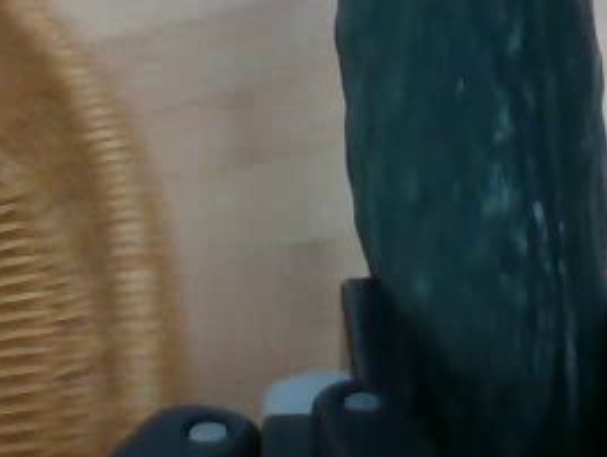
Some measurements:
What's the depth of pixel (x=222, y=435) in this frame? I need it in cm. 14.6
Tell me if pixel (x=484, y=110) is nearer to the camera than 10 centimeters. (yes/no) No.
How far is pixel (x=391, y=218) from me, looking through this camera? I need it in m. 0.177
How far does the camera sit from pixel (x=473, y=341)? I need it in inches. 6.7
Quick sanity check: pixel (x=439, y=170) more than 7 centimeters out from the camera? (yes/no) Yes.
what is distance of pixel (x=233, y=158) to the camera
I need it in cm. 38.5
